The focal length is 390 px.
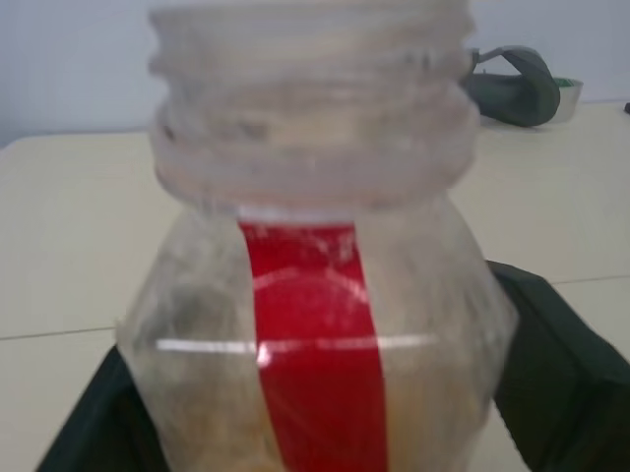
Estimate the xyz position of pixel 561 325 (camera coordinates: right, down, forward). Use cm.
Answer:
(4.2, 1.5, 6.7)

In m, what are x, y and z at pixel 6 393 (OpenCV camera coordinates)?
(-0.152, 0.076, 0.186)

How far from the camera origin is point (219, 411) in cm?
7.0

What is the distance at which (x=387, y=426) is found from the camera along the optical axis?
71 millimetres

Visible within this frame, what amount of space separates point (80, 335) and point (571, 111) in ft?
2.02

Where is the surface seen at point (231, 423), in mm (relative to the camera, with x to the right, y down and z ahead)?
(-16, 34, 70)

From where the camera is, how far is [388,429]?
0.232ft

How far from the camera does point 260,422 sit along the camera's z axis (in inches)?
2.75

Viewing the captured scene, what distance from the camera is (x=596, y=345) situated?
0.06 m

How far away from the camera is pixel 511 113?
499mm

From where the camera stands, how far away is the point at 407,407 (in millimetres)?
70

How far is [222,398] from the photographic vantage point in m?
0.07

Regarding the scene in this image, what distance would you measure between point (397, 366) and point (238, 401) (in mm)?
29

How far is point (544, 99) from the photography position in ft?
1.53

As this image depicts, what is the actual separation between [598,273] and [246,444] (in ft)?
0.86
